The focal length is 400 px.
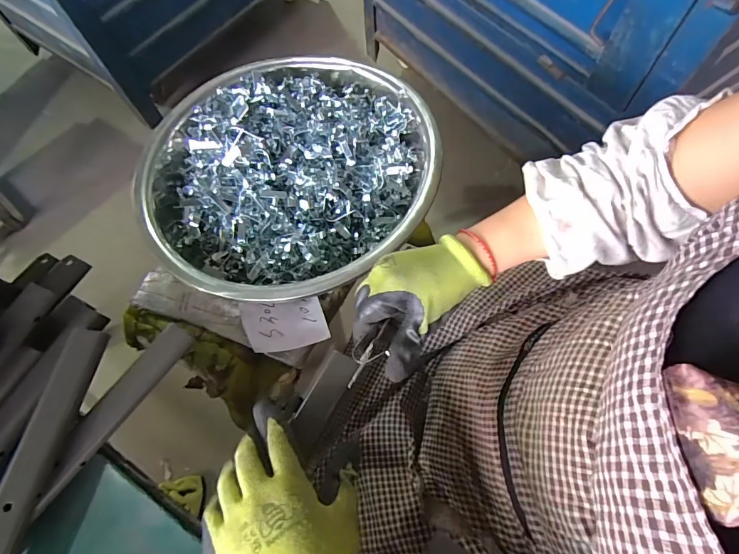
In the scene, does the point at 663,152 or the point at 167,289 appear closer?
the point at 663,152

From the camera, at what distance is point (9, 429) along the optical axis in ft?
1.085

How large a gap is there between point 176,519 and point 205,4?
1.655 meters

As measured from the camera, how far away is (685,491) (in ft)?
0.498

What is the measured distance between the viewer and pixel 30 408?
33.9 centimetres

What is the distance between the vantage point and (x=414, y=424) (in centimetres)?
48.2

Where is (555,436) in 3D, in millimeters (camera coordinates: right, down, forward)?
(138, 118, 292)

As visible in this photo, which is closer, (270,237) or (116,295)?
(270,237)

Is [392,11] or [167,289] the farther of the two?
[392,11]

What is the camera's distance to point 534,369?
0.356m

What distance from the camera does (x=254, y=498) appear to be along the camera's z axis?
10.24 inches

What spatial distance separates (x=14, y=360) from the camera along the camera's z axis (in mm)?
344

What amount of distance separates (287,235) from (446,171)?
0.969 meters

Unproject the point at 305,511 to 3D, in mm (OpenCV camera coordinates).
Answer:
(-42, 151, 255)

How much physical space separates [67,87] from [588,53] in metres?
1.938

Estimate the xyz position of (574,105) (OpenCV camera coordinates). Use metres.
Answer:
(0.455, -0.381, 0.875)

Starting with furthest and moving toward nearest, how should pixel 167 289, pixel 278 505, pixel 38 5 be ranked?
1. pixel 38 5
2. pixel 167 289
3. pixel 278 505

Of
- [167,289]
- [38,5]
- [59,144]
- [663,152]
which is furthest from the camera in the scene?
[59,144]

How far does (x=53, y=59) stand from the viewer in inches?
67.57

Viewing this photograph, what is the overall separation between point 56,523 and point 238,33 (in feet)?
5.655

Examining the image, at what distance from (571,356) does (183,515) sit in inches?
13.35

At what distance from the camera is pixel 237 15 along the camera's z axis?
1526 mm

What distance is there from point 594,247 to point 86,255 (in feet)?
4.764
